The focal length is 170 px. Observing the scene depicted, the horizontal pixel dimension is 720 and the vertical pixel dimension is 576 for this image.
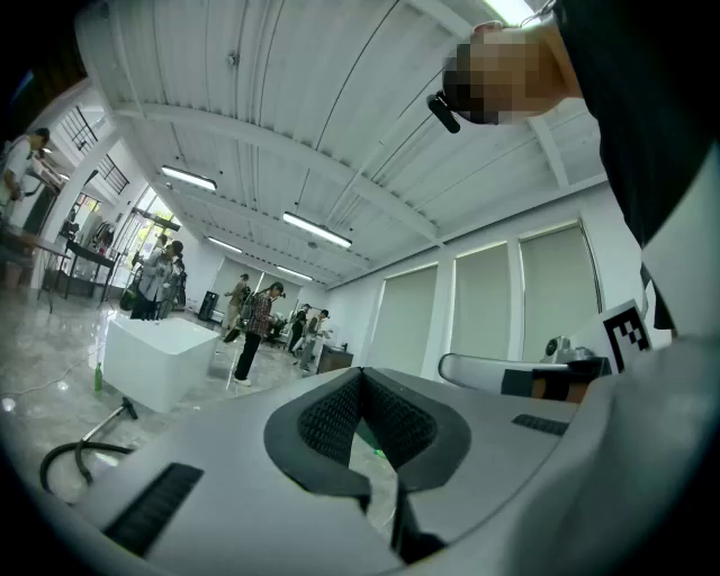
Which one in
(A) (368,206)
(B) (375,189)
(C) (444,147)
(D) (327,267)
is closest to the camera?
(C) (444,147)

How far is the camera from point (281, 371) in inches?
127.32

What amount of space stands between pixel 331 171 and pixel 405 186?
0.89 m

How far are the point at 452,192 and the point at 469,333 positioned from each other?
173.2 cm

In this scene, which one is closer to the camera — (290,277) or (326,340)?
(326,340)

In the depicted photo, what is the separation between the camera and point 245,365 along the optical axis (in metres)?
2.04

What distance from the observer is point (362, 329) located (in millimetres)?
3798

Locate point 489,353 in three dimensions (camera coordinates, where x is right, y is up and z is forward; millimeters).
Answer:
(1475, -764, 1595)

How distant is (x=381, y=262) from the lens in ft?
12.15

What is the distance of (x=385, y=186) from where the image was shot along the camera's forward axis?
75.91 inches

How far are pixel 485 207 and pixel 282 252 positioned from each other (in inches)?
196.15

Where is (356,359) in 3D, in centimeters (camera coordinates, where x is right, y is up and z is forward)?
(-9.8, -160.4, 358.6)

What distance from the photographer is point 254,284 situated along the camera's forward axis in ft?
16.75

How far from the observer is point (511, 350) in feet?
4.44

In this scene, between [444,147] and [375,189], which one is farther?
[375,189]

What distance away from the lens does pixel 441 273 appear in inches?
95.02

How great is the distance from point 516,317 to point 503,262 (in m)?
0.72
